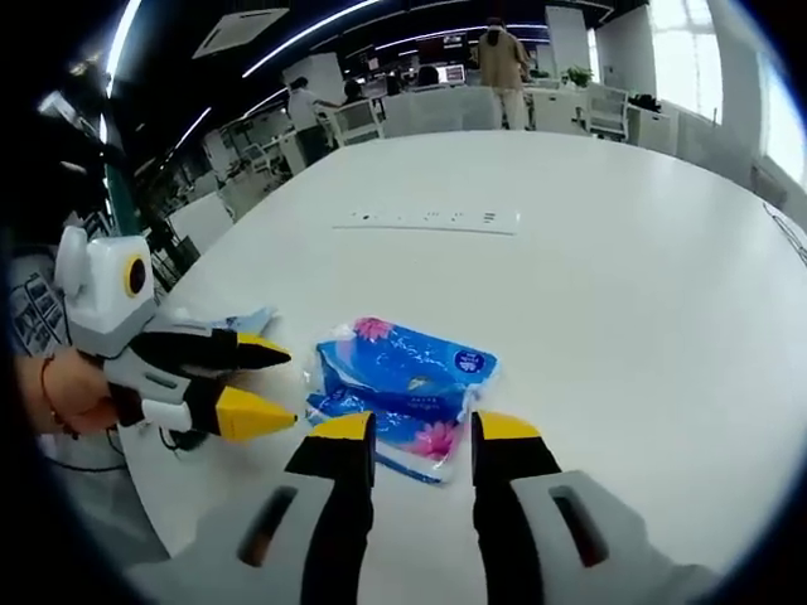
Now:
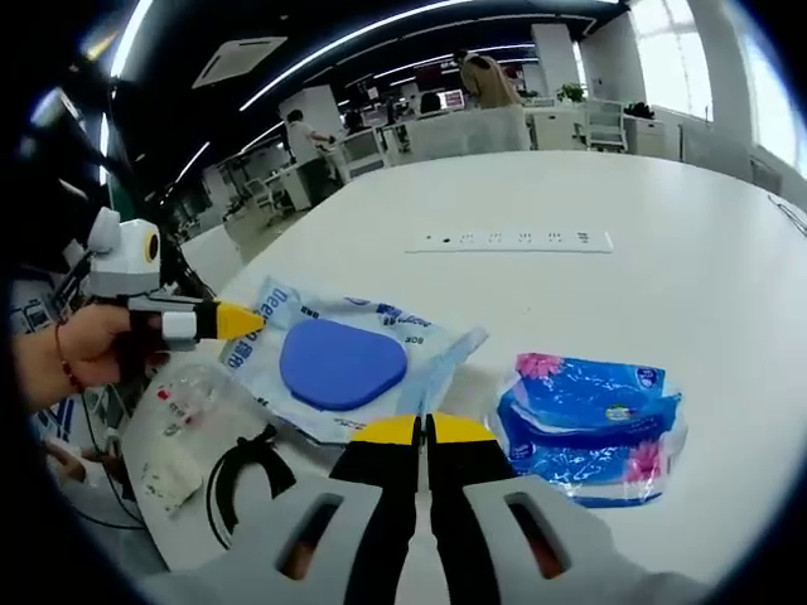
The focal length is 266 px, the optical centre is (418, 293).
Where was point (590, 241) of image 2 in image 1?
[495, 222]
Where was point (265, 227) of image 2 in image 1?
[261, 192]
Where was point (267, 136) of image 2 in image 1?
[270, 102]
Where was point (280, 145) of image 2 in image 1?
[283, 110]
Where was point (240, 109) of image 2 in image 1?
[242, 75]
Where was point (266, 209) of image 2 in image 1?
[264, 175]
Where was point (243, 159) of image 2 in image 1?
[246, 123]
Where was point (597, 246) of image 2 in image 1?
[499, 228]
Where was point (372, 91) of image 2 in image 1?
[373, 62]
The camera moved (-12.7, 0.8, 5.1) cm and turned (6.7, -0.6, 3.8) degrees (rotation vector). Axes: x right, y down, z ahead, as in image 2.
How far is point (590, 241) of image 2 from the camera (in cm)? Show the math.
Same point in image 1: (495, 222)
Lens distortion: too large to triangulate
Estimated depth ≈ 29.6 cm
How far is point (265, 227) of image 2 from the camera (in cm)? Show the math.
Same point in image 1: (261, 192)
Lens distortion: too large to triangulate
Estimated depth ≈ 390.0 cm
